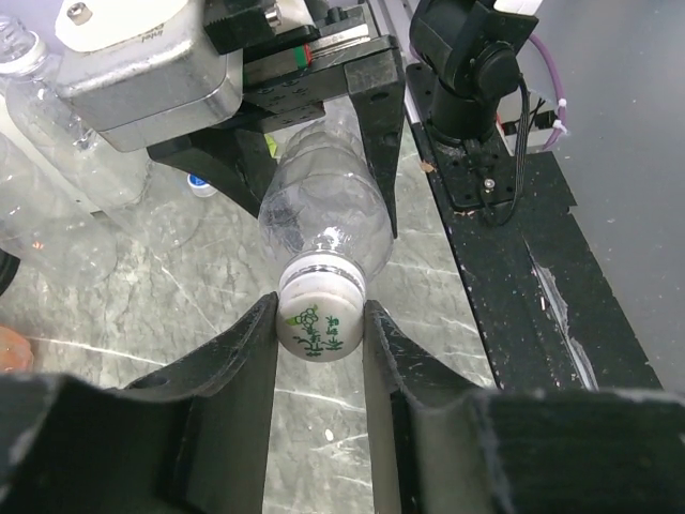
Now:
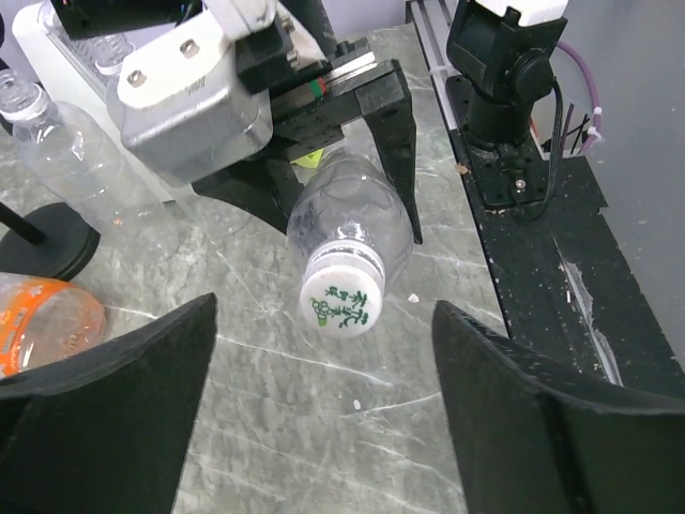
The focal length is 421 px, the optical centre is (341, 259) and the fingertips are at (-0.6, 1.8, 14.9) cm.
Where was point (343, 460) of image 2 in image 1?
[317, 499]
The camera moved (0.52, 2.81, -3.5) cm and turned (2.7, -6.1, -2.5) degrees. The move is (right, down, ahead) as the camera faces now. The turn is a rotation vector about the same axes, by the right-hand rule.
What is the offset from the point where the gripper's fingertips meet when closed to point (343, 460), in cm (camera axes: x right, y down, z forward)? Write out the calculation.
In image 1: (317, 499)
Lens distortion: small
Without the rotation = (317, 499) rotated by (-2.7, 6.1, 2.5) degrees = (351, 525)
Disparity in y = 525 - 460 = 65 px
Pixels from centre = 525 - 259 = 266 px
Depth = (focal length × move down - pixels from centre × move ahead) / disparity = (421 × 2.81 - 266 × (-3.5)) / 65 = (1183.01 - (-931)) / 65 = 2114.01 / 65 = 32.5 cm
Right of the camera ≈ 0.1 cm
Down from the camera ≈ 15.7 cm
From the fingertips = (right, down, depth) - fingertips = (0.1, 15.7, 32.5) - (-0.6, 1.8, 14.9) = (0.7, 13.9, 17.6) cm
Between the fingers? no
